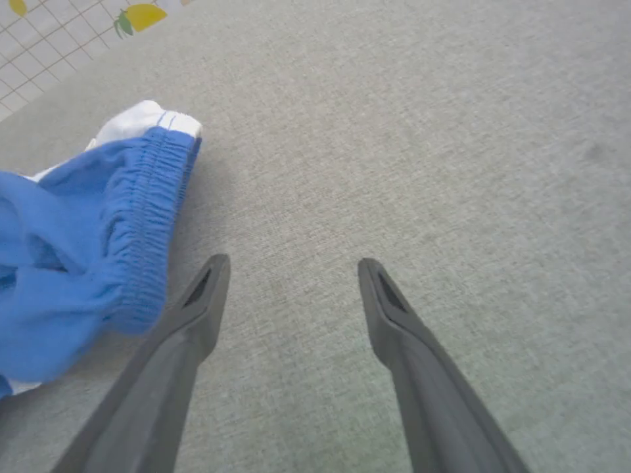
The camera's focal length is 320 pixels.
> Tell me the distance from the camera to point <139, 159>.
A) 12.2 centimeters
B) 20.4 centimeters
A)
> More than 9 centimeters between the camera and point <356, 179>?
A) No
B) Yes
B)
> Looking at this photo, what's the depth of point <294, 420>?
A) 5.6 centimeters
B) 11.7 centimeters
B)
> What is the depth value of point <16, 49>?
A) 60.9 centimeters
B) 167.2 centimeters
C) 100.9 centimeters
D) 36.8 centimeters
A)
> Find the distance between point <43, 232> and the camera.
A) 11.1 centimeters
B) 7.2 centimeters
C) 3.0 centimeters
D) 4.7 centimeters
A)
